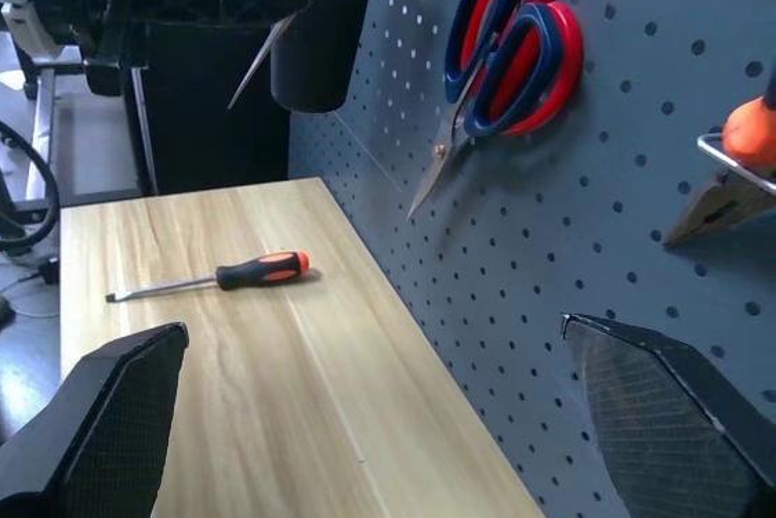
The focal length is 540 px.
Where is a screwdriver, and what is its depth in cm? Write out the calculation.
Position in the image: (271, 270)
Endpoints: (107, 302), (308, 262)
Size in pixels = sqrt((308 - 107)^2 + (302 - 262)^2) = 205 px
Real size: about 18.3 cm
Distance from the camera = focal length * real size / size in pixels = 540 * 18.3 / 205 = 48.2 cm
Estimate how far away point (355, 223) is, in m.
0.59
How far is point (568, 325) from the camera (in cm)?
10.6
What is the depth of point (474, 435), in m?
0.40
